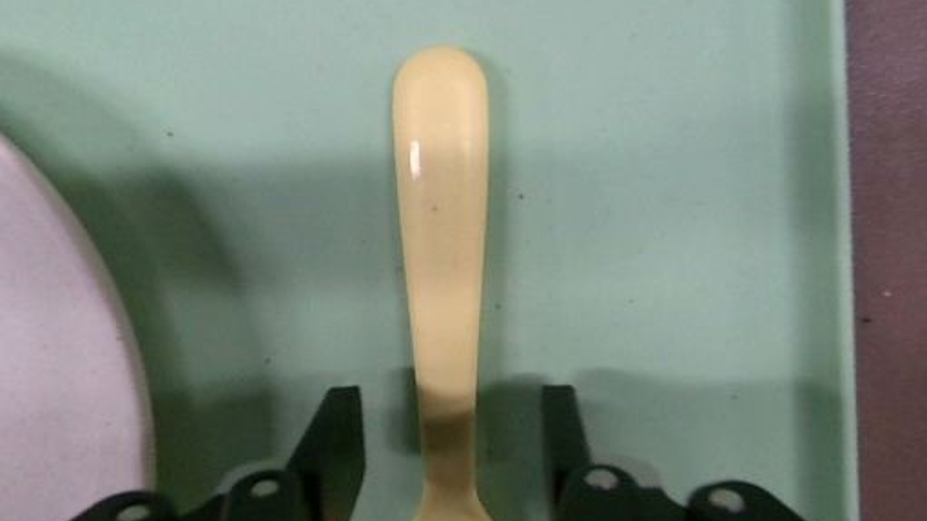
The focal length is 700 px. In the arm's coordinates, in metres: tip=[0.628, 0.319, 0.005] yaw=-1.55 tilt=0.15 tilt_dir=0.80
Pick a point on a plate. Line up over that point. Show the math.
Plate: at (31, 429)
Spot straight below the gripper: (451, 425)
Error right in the picture ≈ -0.104 m
Error up in the picture ≈ -0.003 m
Picture right, in the arm's axes = (cos(yaw), sin(yaw)) = (cos(-1.55), sin(-1.55)) = (0.021, -1.000)
Picture up, in the arm's axes = (-sin(yaw), cos(yaw)) = (1.000, 0.021)
Move = error right * picture right + error up * picture up = -0.104 * (0.021, -1.000) + (-0.003) * (1.000, 0.021) = (-0.005, 0.104) m
New position = tip + move = (0.628, 0.319) + (-0.005, 0.104) = (0.623, 0.423) m
Distance to move = sqrt((-0.005)^2 + 0.104^2) = 0.104 m
Lined up to begin with (within 0.02 m)? 0.104 >= 0.02, so no
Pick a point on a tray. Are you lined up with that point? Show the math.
Tray: at (189, 40)
Spot straight below the gripper: (451, 425)
Error right in the picture ≈ -0.063 m
Error up in the picture ≈ 0.091 m
Picture right, in the arm's axes = (cos(yaw), sin(yaw)) = (cos(-1.55), sin(-1.55)) = (0.021, -1.000)
Picture up, in the arm's axes = (-sin(yaw), cos(yaw)) = (1.000, 0.021)
Move = error right * picture right + error up * picture up = -0.063 * (0.021, -1.000) + 0.091 * (1.000, 0.021) = (0.090, 0.065) m
New position = tip + move = (0.628, 0.319) + (0.090, 0.065) = (0.718, 0.384) m
Distance to move = sqrt(0.090^2 + 0.065^2) = 0.111 m
Lined up (within 0.02 m)? 0.111 >= 0.02, so no
